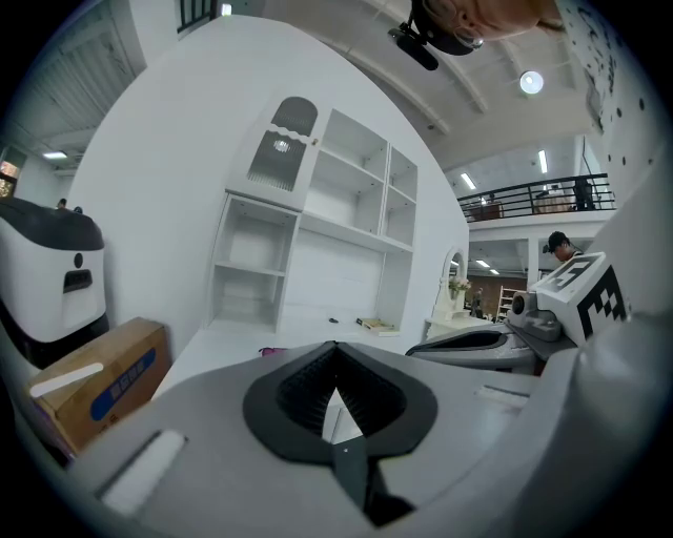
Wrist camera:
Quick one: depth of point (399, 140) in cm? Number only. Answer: 117.4
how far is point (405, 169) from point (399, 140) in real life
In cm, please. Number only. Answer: 51.1
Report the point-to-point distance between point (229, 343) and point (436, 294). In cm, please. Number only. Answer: 175.3
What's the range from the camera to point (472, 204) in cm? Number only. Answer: 337.7
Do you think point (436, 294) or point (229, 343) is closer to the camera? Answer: point (229, 343)
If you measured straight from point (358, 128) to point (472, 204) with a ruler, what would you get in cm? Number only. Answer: 455.7
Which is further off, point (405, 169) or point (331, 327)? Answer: point (405, 169)
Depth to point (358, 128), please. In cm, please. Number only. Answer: 73.7
